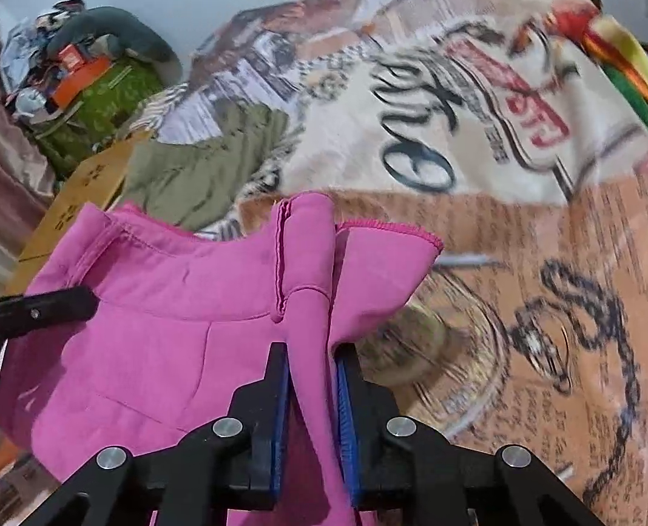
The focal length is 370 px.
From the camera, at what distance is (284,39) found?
58.5cm

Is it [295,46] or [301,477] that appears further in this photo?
[295,46]

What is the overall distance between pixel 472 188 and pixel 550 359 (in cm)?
14.0

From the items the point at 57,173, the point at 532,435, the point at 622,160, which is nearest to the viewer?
the point at 532,435

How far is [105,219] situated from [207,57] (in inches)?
25.20

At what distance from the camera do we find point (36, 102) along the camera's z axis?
1.306 meters

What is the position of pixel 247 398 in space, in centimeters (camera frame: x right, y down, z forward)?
(-2.0, 3.6, 9.3)

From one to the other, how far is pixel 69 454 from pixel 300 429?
0.434ft

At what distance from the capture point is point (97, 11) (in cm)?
111.8

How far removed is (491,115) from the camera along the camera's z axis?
28.5 cm

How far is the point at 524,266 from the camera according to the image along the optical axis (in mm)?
237

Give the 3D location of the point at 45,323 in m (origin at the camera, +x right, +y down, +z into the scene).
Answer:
(-0.146, 0.032, 0.154)

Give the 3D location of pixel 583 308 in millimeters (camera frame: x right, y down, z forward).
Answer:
(171, 29, 201)

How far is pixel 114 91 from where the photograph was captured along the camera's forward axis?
1.299 m

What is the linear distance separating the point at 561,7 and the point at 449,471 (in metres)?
0.474

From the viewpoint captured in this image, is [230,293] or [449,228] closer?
[230,293]

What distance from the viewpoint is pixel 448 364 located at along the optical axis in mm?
173

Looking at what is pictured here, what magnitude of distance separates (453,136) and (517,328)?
0.531ft

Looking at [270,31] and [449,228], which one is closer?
[449,228]

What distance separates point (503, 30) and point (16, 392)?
1.908ft

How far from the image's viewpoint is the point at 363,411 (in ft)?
0.288

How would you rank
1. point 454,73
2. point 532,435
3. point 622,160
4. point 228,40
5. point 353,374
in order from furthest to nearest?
point 228,40, point 454,73, point 622,160, point 532,435, point 353,374

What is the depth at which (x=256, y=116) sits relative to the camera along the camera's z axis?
1.450ft
